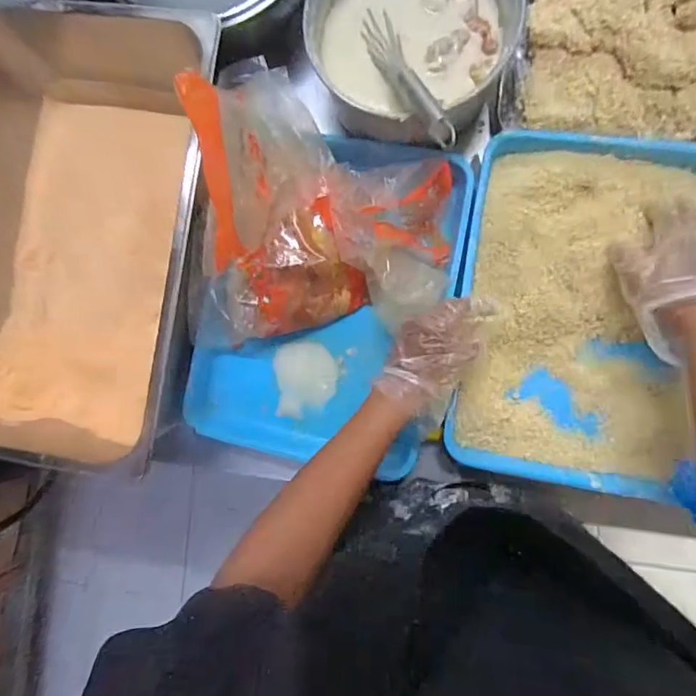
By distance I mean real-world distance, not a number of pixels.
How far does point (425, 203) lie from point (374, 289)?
4.90 inches

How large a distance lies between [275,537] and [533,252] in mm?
446

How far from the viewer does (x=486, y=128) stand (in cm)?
65.0

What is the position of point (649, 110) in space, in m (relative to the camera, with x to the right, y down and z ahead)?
(0.365, -0.288, 0.594)

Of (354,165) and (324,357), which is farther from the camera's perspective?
(324,357)

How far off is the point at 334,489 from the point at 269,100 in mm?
464

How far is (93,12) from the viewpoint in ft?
1.745

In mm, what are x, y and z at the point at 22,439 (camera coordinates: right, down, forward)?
(-441, 124, 636)

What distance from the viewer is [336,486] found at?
1.436ft

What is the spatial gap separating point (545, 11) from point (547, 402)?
1.551 ft

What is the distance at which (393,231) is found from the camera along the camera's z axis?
55.5 centimetres

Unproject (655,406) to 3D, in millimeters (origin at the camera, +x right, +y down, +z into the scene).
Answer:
(363, 69, 584)

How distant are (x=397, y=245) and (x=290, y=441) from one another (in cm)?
29.6

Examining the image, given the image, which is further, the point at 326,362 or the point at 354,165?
the point at 326,362

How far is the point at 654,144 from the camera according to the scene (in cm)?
58.2

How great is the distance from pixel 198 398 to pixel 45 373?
237 mm

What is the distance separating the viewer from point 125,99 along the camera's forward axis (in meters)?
0.661

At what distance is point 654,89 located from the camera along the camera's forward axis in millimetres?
586

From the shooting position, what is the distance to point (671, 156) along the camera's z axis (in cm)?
58.4

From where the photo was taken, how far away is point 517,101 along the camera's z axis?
0.609 metres
